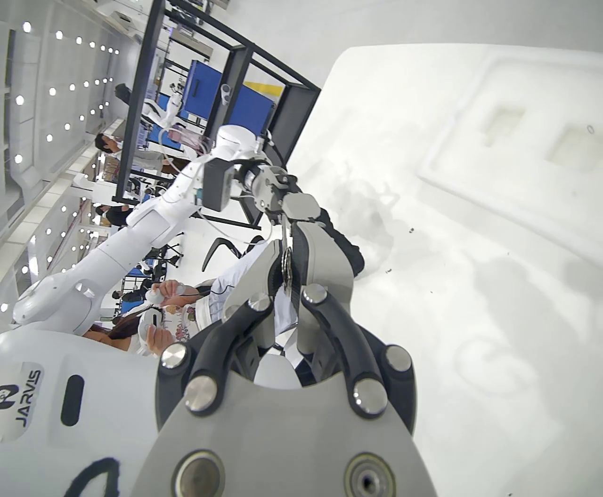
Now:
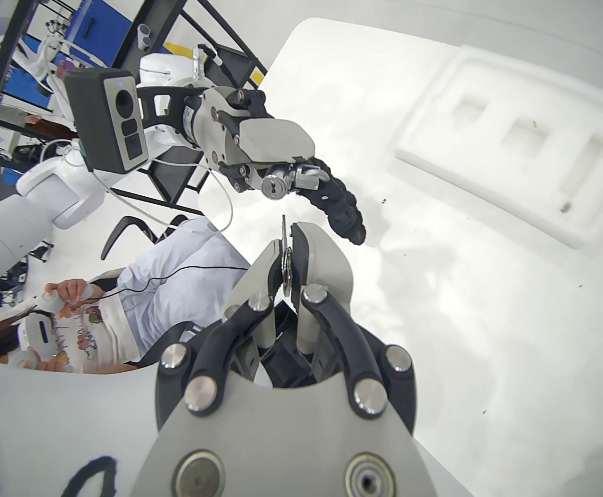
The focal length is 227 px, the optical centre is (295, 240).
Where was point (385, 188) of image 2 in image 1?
[413, 217]
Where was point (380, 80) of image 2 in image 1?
[411, 99]
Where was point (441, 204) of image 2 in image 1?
[475, 235]
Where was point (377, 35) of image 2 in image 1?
[408, 52]
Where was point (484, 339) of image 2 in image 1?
[520, 406]
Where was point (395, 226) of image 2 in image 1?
[422, 258]
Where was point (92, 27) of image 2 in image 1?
[198, 87]
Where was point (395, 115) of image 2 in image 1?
[426, 135]
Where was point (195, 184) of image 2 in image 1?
hidden
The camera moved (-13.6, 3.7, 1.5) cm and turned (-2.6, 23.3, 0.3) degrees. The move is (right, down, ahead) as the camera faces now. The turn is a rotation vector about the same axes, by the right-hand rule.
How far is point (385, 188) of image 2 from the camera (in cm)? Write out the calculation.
In image 1: (413, 217)
Lens distortion: small
Corrected for the turn = (413, 217) rotated by (2.6, -23.3, -0.3) degrees = (312, 209)
Parallax in x = 312 - 385 = -73 px
Pixels from centre = 312 - 295 = 17 px
Depth = (focal length * move right - pixels from centre * move ahead) / parallax = (227 * (-13.6) - 17 * 1.5) / (-73) = (-3087.2 - 25.5) / (-73) = -3112.7 / (-73) = 42.6 cm
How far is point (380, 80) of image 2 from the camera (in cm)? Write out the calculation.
In image 1: (411, 99)
Lens distortion: too large to triangulate
Depth by eye: about 45.2 cm
